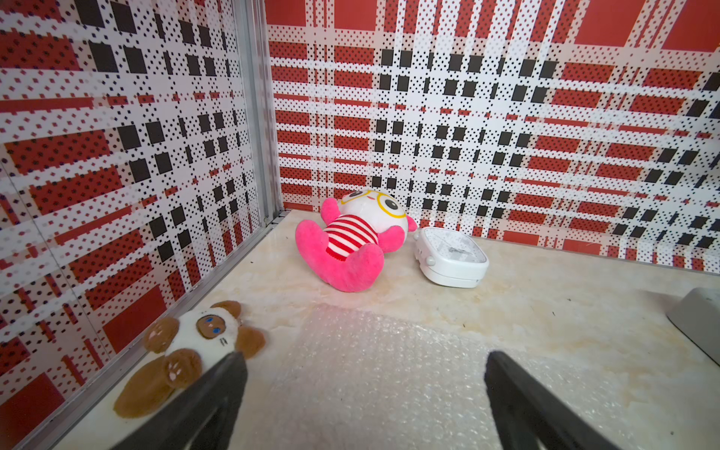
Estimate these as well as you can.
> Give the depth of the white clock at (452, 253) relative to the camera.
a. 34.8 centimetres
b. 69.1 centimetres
a. 34.8 centimetres
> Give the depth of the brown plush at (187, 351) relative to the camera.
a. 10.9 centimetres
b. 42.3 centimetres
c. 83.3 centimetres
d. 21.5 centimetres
d. 21.5 centimetres
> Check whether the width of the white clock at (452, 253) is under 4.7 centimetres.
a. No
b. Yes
a. No
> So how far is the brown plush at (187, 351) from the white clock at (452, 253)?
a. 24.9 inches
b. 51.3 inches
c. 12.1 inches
c. 12.1 inches
